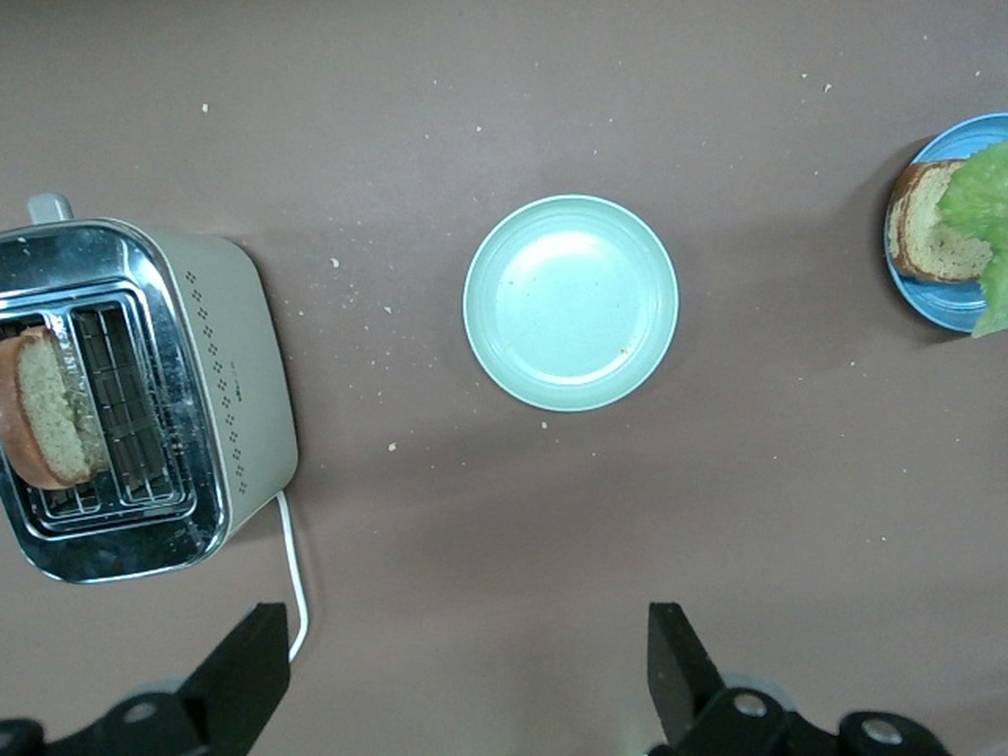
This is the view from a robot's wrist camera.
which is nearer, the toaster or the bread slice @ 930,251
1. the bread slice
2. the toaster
2
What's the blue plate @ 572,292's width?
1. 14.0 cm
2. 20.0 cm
2
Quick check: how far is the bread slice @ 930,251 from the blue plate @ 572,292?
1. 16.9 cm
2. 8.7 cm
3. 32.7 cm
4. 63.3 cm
3
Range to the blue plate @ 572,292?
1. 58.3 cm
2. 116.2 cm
1
